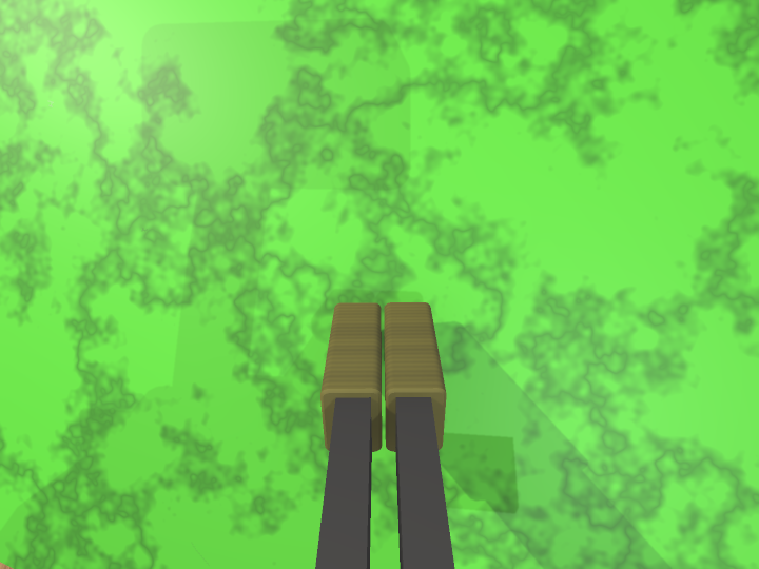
In the left-right direction, how far is pixel (557, 58) from the fingers (cm)? Use signs: + is right.
+3.9
To aim at pixel (686, 91), where should the TCP go, across and up or down (cm)? Positive means right and down.
(+6.6, -4.8)
What side-to-side motion aligns the claw with pixel (211, 281) (cm)? Count right as positive.
-4.3
Quick check: fingertips to pixel (211, 281), along the approach axis, how far (cm)?
1.5
in my own camera frame should I move up or down so I'm pointing straight at pixel (557, 58)
up
Quick check: fingertips to pixel (686, 91), along the approach axis, how far (cm)?
2.1
How far must the jaws travel forward to reach the level of pixel (557, 58) (cm)?
2.9
